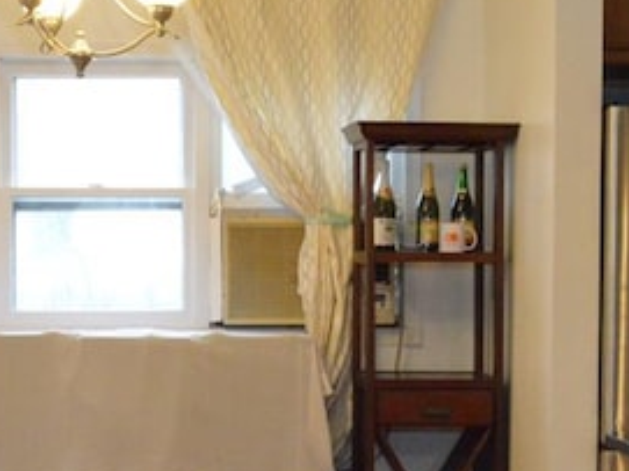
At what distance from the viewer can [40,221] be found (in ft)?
14.3

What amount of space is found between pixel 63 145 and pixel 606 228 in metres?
2.01

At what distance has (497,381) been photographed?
13.4 feet

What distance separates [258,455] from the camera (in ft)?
13.0

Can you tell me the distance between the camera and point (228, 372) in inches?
157

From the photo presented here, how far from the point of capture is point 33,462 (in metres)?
3.88

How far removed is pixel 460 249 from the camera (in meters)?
4.08

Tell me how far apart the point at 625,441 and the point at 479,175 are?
1.74m

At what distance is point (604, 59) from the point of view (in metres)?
3.86

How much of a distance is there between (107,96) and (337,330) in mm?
1265

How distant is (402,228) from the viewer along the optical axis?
438 cm

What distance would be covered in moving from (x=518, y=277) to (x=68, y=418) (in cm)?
163

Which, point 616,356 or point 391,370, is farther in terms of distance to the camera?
point 391,370

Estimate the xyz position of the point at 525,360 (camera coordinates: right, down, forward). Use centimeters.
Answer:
(70, 42, 396)

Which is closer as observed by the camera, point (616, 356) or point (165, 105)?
point (616, 356)

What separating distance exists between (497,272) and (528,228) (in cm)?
22

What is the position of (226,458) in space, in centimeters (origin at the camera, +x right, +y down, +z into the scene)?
(-31, 78, 397)

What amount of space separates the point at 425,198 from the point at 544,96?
0.61m

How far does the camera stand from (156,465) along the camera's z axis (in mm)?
3929

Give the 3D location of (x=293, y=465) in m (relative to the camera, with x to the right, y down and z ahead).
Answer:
(-0.07, 0.80, 3.98)
